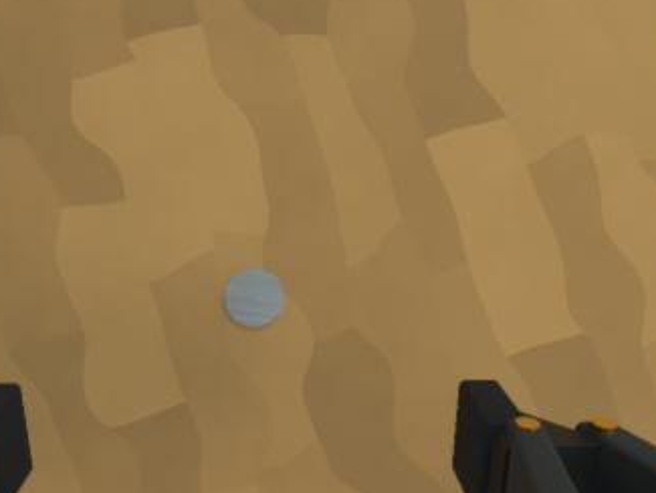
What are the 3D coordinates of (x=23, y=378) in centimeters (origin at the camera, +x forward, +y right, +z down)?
(22.4, -11.9, 5.2)

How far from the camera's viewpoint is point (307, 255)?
0.247m

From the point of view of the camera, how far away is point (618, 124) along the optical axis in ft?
0.894

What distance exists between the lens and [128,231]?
0.237 m

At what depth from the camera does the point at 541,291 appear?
0.260m

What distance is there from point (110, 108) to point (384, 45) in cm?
11.4

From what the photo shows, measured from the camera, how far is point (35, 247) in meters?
0.230

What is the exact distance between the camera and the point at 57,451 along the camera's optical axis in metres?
0.223

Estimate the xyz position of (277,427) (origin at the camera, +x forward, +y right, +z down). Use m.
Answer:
(0.237, -0.021, 0.072)

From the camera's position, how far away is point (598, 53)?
27.4cm

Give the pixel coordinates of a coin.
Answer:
(255, 298)

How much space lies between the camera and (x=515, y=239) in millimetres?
261
